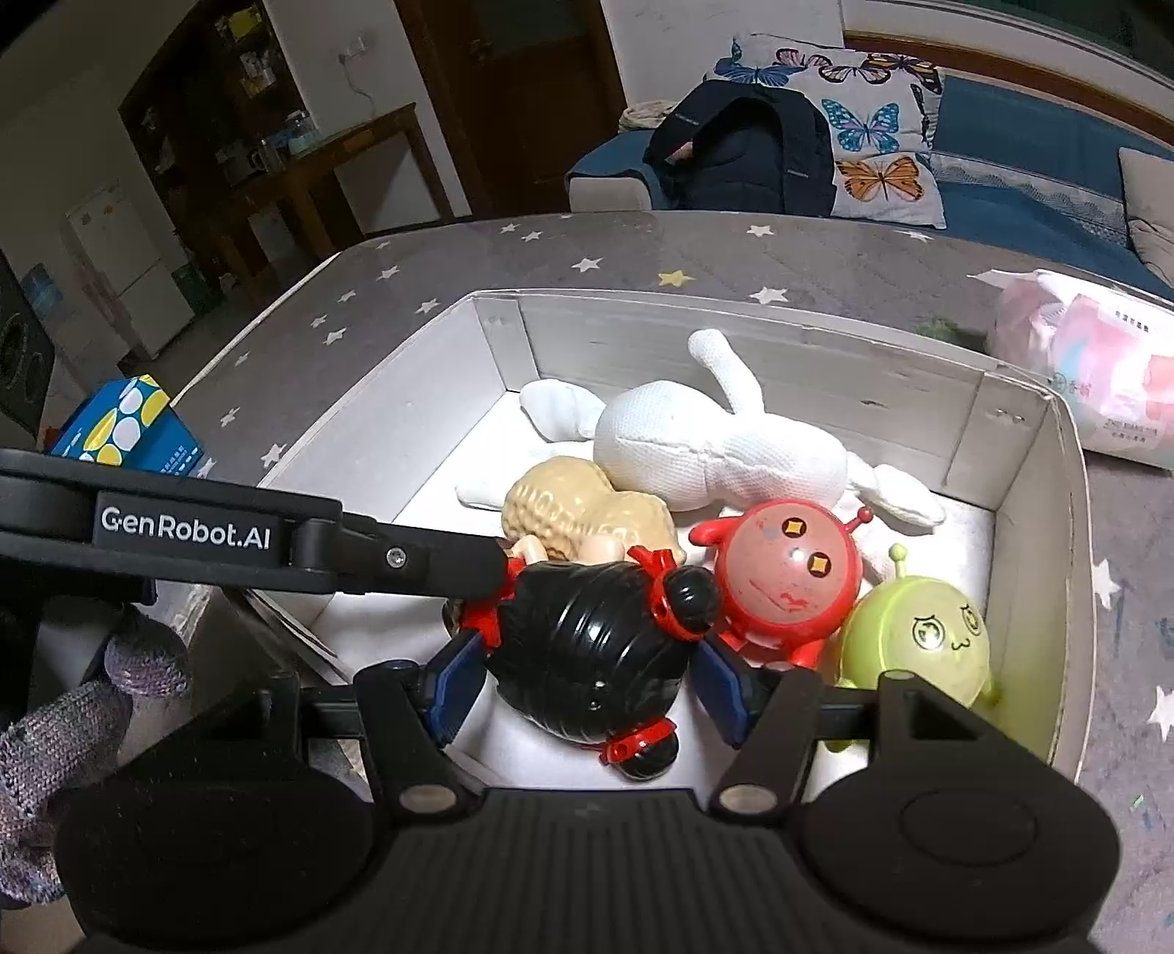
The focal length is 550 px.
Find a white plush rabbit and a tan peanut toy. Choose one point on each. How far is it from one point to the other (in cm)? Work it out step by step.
White plush rabbit: at (705, 448), depth ≈ 19.1 cm
Tan peanut toy: at (573, 507), depth ≈ 19.7 cm
Offset in the image plane ≈ 5.1 cm
Depth offset = 19.7 − 19.1 = 0.6 cm
Straight-line distance = √(offset in the image plane² + depth offset²) = √(5.1² + 0.6²) = 5.1 cm
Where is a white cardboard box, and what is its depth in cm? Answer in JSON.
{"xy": [1028, 456], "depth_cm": 15.8}
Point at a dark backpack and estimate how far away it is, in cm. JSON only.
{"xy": [742, 147], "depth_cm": 95.4}
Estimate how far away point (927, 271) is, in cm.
32.0
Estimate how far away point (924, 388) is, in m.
0.17
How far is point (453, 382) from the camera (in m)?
0.28
